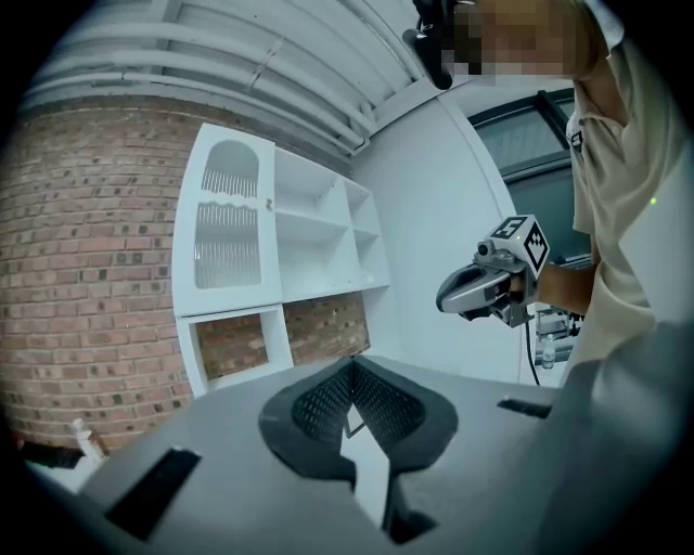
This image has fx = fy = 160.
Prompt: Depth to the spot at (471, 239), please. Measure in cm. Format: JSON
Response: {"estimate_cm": 91.8}

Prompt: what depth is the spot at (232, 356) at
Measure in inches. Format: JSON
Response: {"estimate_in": 23.1}

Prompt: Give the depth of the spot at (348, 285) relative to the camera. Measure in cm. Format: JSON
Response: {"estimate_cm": 83.4}

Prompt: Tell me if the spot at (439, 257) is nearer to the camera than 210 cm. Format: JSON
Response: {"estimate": true}

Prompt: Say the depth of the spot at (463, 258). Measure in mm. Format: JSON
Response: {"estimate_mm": 959}

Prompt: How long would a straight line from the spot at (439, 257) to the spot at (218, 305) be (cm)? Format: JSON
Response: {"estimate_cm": 123.0}

